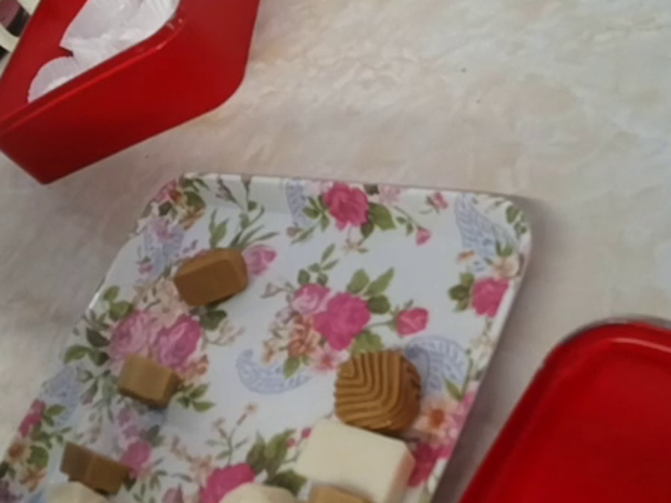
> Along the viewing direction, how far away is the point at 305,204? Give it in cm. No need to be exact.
33 cm
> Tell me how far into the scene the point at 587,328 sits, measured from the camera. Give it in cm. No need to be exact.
23 cm
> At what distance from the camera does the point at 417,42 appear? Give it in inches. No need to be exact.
15 in
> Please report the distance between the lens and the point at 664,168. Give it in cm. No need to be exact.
26 cm
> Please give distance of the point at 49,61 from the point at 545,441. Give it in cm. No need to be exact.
48 cm
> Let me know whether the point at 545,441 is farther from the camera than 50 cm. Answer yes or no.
no
